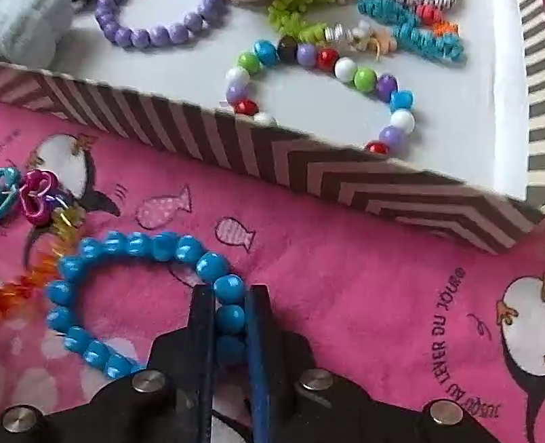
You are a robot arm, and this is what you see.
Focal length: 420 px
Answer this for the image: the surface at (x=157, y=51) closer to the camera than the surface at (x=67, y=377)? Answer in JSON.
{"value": false}
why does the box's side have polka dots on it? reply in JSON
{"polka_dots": false, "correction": "the side of the box has dark and light stripes, not polka dots"}
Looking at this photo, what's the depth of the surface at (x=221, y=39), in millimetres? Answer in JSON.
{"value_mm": 177}
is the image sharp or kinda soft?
It's a bit soft and low-res, but the main objects are still easy to make out.
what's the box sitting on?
pink printed fabric
